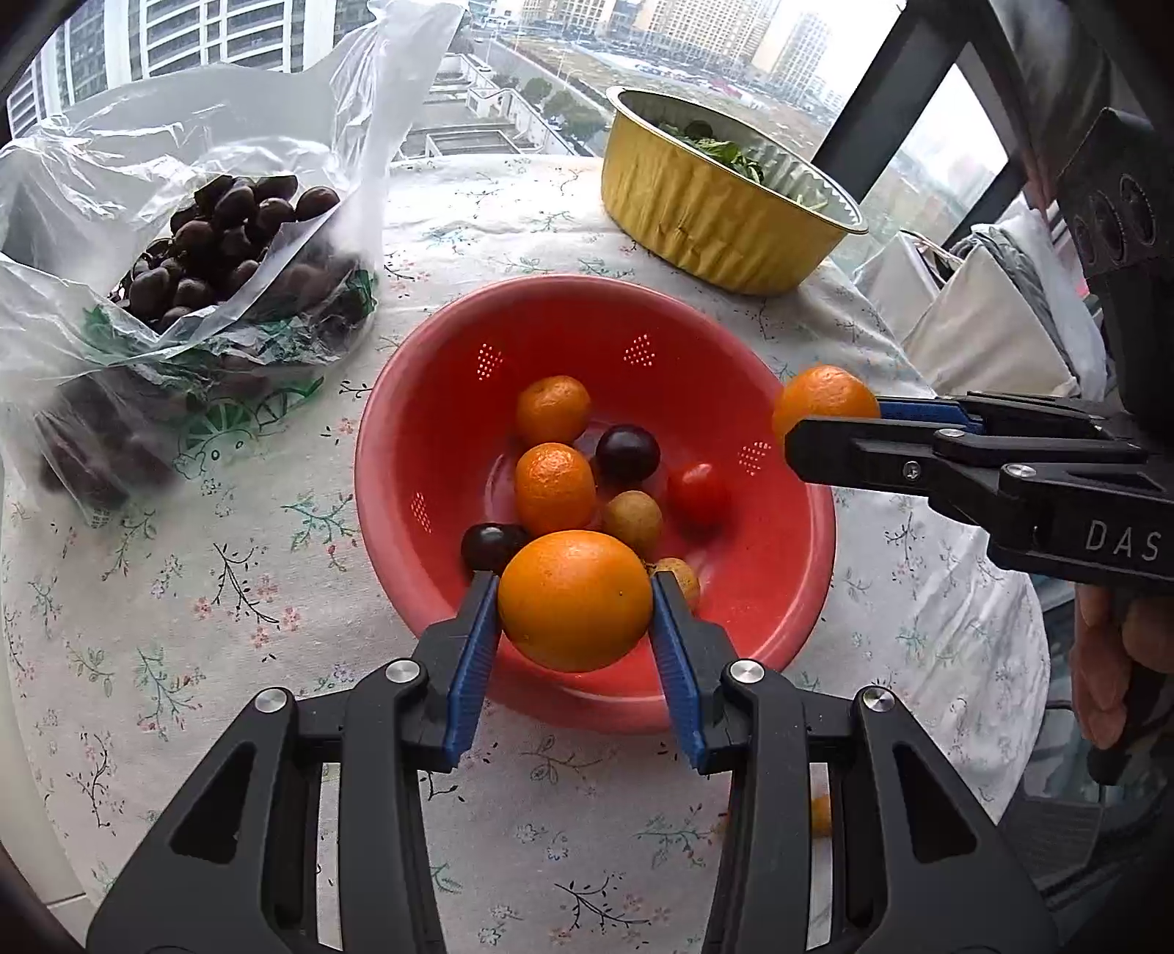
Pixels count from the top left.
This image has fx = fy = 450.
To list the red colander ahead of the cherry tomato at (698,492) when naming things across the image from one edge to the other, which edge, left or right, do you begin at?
left
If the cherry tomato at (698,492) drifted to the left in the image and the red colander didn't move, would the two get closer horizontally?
yes
